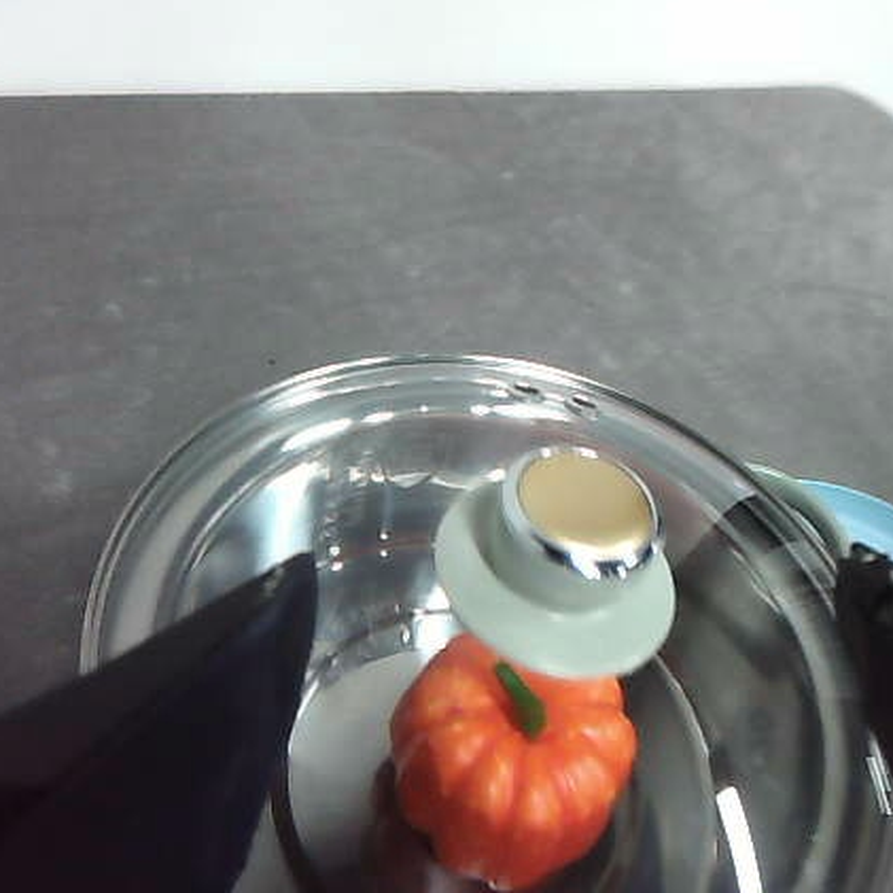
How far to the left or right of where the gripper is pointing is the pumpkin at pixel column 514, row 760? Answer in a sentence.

Taken left-right from the claw, the pumpkin at pixel column 514, row 760 is located 20 mm left.

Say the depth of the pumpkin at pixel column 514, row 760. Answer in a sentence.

The picture puts the pumpkin at pixel column 514, row 760 at a depth of 301 mm.

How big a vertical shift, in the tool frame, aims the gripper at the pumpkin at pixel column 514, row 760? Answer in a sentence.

Looking through the wrist camera, the vertical separation between the gripper's forward line and the pumpkin at pixel column 514, row 760 is 143 mm down.

